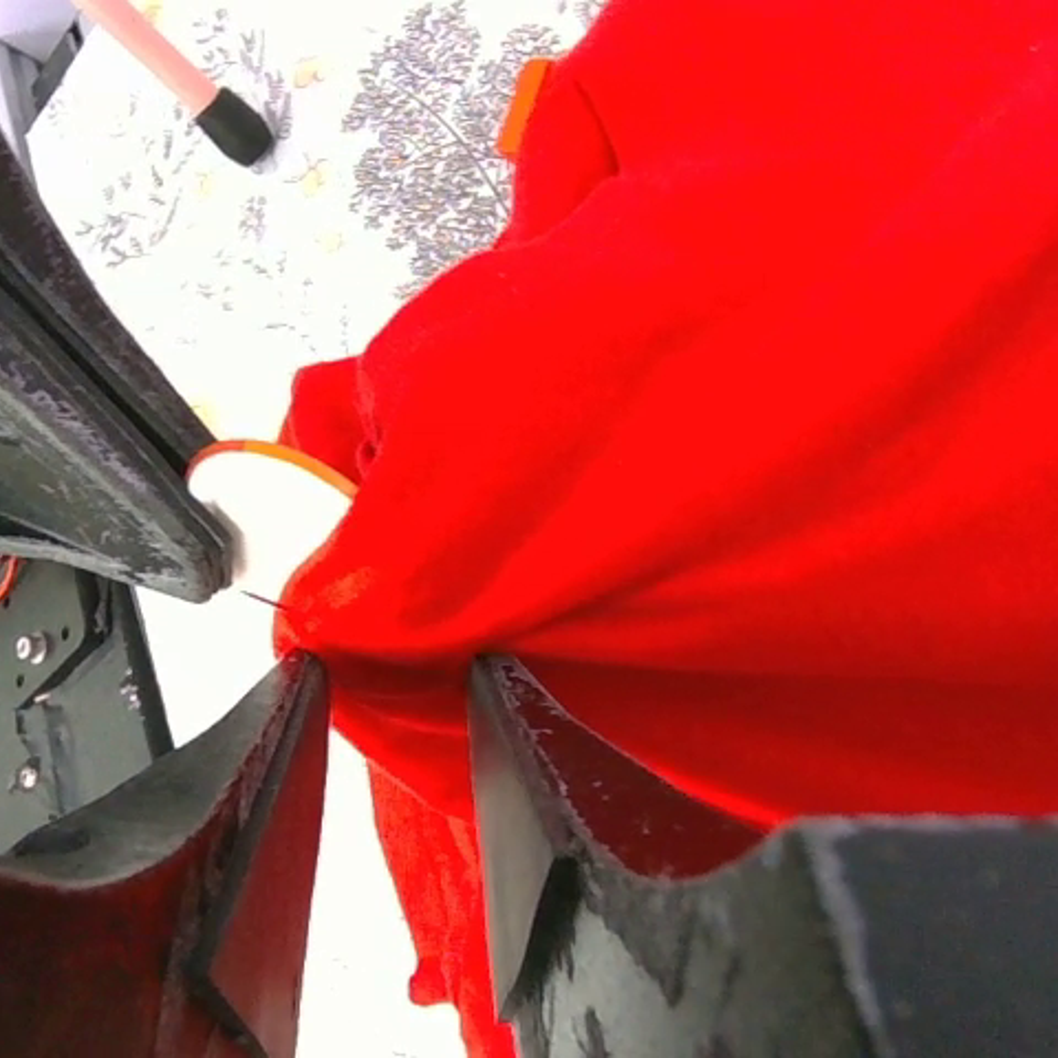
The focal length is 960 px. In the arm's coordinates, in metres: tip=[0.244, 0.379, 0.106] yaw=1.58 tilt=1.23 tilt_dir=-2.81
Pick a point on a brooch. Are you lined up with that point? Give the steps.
Brooch: pixel (270, 503)
Spot straight below the gripper: (678, 690)
Error right in the picture ≈ -0.001 m
Error up in the picture ≈ 0.019 m
Picture right, in the arm's axes = (cos(yaw), sin(yaw)) = (cos(1.58), sin(1.58)) = (-0.009, 1.000)
Picture up, in the arm's axes = (-sin(yaw), cos(yaw)) = (-1.000, -0.009)
Move = error right × picture right + error up × picture up = -0.001 × (-0.009, 1.000) + 0.019 × (-1.000, -0.009) = (-0.019, -0.001) m
New position = tip + move = (0.244, 0.379) + (-0.019, -0.001) = (0.225, 0.378) m
Length of the move = √((-0.019)² + (-0.001)²) = 0.019 m
Lined up (within 0.02 m)? 0.019 < 0.02, so yes
